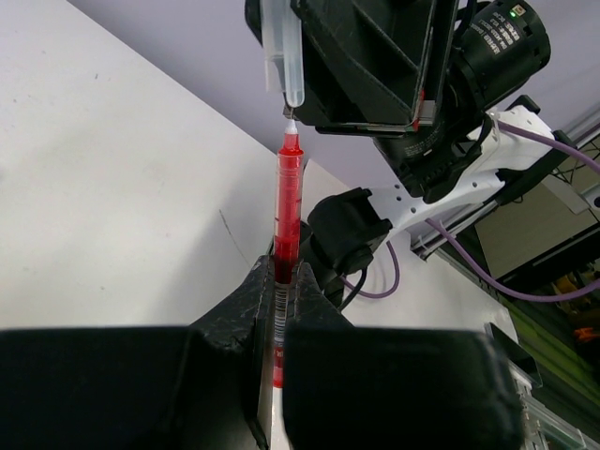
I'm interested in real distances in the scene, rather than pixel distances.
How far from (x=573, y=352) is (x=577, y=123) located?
3654 millimetres

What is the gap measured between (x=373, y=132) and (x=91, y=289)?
298mm

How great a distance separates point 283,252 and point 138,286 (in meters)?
0.281

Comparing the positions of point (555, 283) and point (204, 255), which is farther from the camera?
point (555, 283)

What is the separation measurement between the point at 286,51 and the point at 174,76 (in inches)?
25.09

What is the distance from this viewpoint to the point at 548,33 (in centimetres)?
52.5

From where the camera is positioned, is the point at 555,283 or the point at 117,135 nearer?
the point at 117,135

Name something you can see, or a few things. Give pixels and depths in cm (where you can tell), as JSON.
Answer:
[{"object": "clear pen cap", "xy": [285, 52]}, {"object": "red pen", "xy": [289, 202], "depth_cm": 13.4}]

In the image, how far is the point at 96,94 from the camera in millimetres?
497

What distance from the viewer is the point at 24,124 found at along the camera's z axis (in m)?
0.402

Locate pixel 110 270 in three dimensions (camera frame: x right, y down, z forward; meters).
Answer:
(-0.187, 0.041, 0.360)

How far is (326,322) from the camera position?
84 mm

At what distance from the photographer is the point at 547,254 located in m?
2.877

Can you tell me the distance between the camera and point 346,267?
420 millimetres

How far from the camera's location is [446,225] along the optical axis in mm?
722

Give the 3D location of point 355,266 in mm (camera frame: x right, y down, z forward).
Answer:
(63, 44, 420)

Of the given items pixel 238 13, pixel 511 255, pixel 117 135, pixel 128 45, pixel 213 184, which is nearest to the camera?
pixel 117 135

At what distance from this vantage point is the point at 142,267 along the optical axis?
1.259ft
